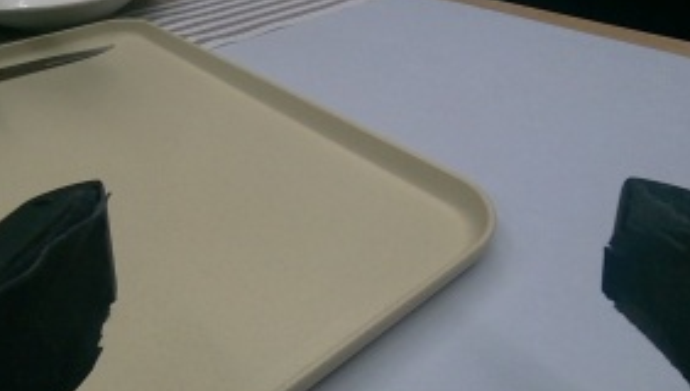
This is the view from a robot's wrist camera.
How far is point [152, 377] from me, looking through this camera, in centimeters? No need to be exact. 17cm.
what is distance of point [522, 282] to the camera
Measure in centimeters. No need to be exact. 21cm.
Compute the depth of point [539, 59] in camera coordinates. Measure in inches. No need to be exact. 16in.
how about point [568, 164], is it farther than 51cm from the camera No.
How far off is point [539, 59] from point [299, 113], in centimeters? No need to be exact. 20cm.
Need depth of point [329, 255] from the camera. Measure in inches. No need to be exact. 8in.
